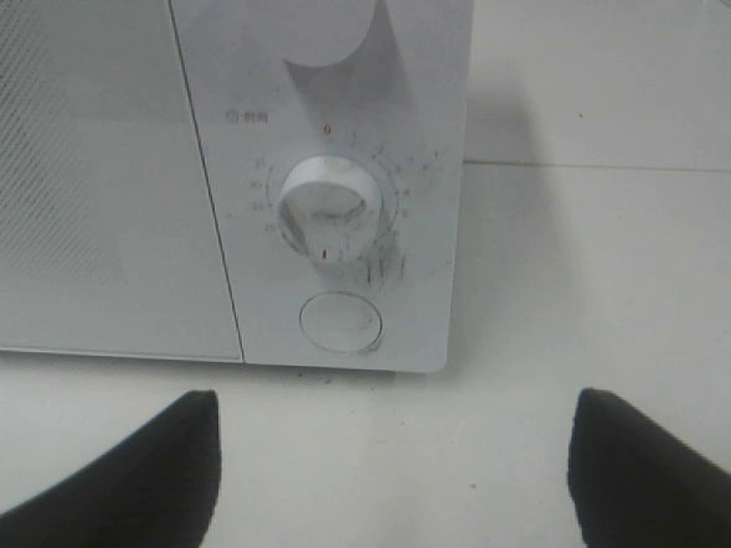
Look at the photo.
<question>Relative to the gripper, how far over to the left or right is the round button? In millimetres, please.</question>
<answer>Left: 21 mm.</answer>
<question>Would the round button remain out ahead of the end effector after it moves 200 mm forward?</question>
<answer>No.</answer>
